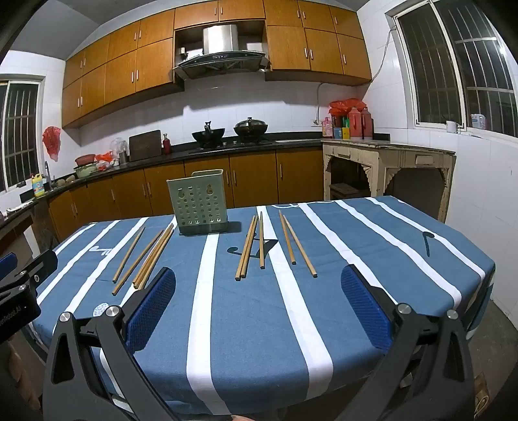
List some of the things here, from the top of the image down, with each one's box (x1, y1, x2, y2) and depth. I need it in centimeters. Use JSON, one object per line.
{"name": "stainless steel range hood", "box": [174, 25, 269, 79], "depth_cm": 132.5}
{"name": "red plastic bag", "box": [329, 98, 366, 113], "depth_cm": 178.3}
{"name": "red bottle", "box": [360, 106, 373, 140], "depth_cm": 170.1}
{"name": "red bottle", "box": [348, 107, 362, 140], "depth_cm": 166.1}
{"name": "red plastic bag", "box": [95, 151, 113, 163], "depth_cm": 180.7}
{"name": "blue striped tablecloth", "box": [31, 197, 494, 415], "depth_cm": 20.7}
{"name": "wooden chopstick", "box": [133, 225, 172, 288], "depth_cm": 30.2}

